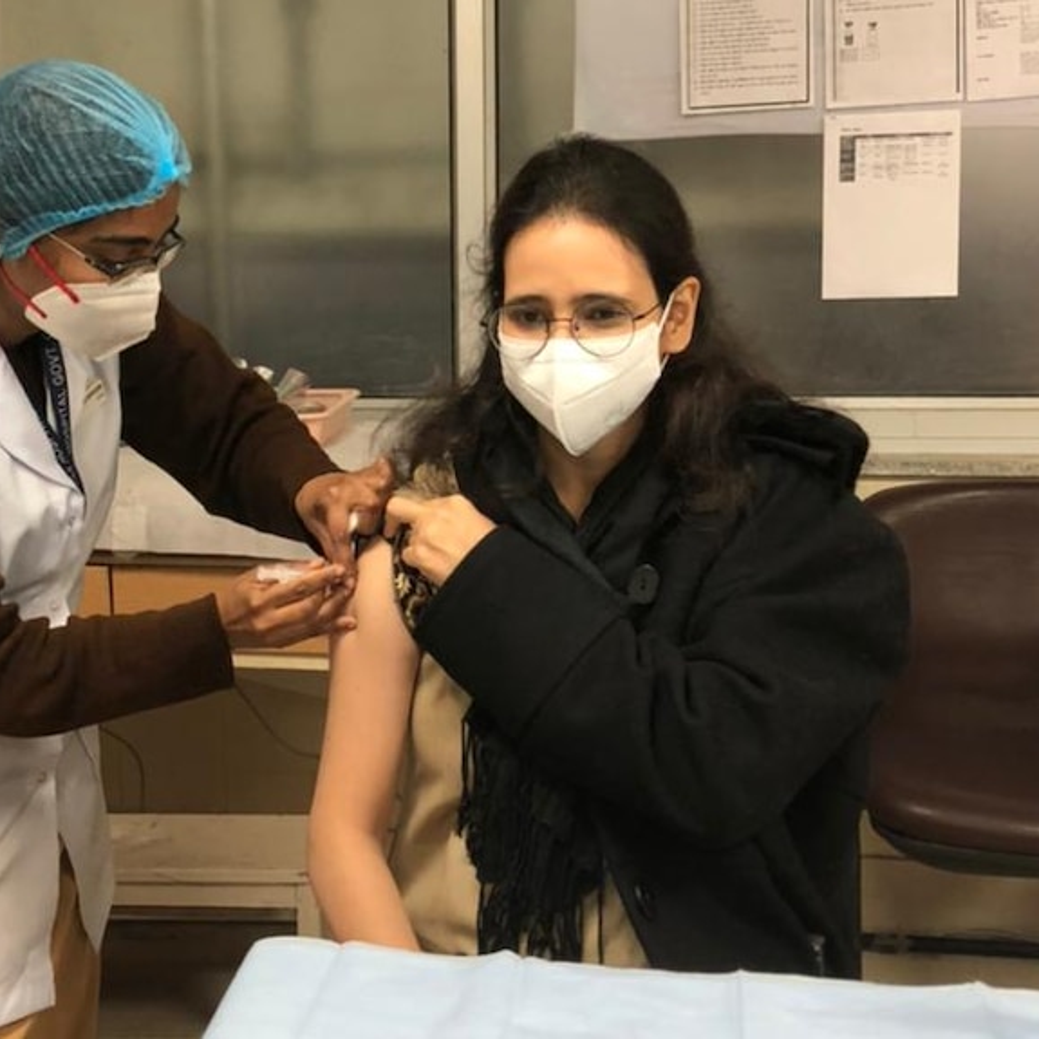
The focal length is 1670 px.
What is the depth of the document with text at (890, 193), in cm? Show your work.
Endpoints: (890, 111), (890, 299)
True size ≈ 30.2 cm
Apparent size = 299 - 111 = 188 px
Distance = focal length · true size / apparent size = 1670 · 30.2 / 188 = 268.3 cm
